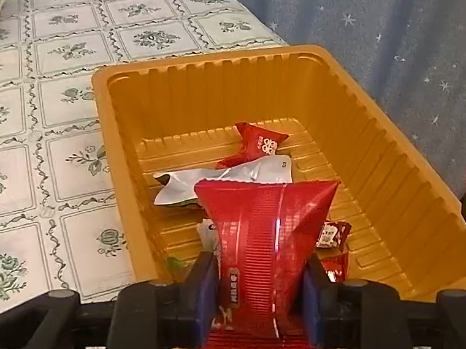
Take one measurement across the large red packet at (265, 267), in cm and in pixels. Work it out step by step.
Actual span ≈ 4.9 cm
Opposite edges: (265, 337), (266, 184)
Apparent span = √((266 - 265)² + (337 - 184)²) = 153 px
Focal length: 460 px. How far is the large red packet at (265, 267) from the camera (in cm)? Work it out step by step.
Distance = focal length × actual span / apparent span = 460 × 4.9 / 153 = 14.7 cm
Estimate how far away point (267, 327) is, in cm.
13.1
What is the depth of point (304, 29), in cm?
95.2
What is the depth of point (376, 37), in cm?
92.6
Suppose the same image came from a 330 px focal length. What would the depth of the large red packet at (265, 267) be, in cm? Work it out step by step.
Distance = focal length × actual span / apparent span = 330 × 4.9 / 153 = 10.6 cm
